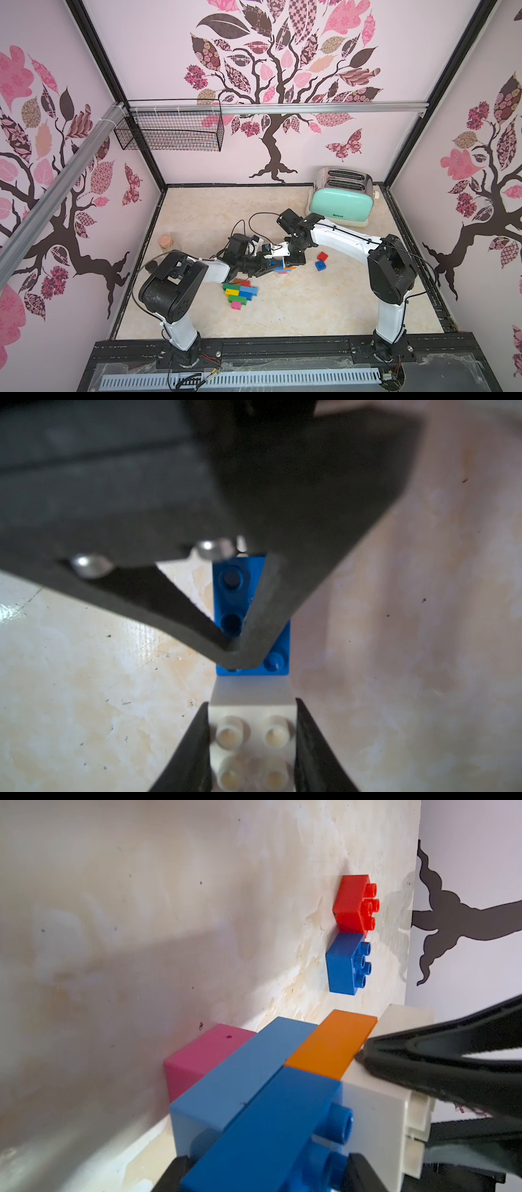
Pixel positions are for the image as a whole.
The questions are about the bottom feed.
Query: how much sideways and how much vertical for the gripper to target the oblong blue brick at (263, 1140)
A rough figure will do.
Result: 0 mm to the left; 20 mm up.
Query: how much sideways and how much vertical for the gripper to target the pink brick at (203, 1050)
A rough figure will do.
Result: 21 mm to the left; 14 mm up.
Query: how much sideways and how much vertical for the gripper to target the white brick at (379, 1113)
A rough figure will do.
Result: 34 mm to the right; 12 mm up.
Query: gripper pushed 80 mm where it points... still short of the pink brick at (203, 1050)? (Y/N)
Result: N.
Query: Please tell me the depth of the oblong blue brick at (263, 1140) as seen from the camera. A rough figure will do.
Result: 81 mm.
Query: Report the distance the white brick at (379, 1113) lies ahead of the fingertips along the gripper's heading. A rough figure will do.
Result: 11 mm.
